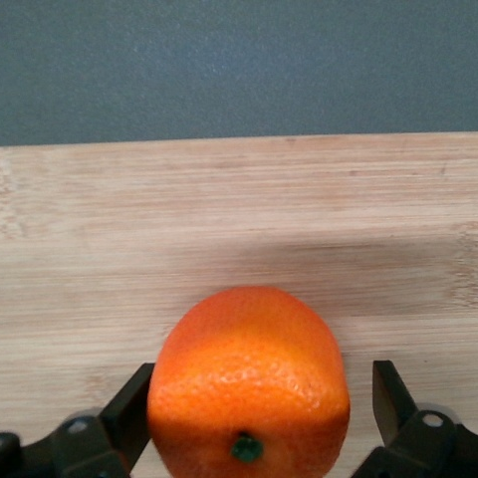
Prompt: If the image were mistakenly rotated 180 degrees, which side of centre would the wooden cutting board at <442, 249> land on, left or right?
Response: left

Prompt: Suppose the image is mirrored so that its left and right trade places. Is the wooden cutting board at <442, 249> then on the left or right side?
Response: left

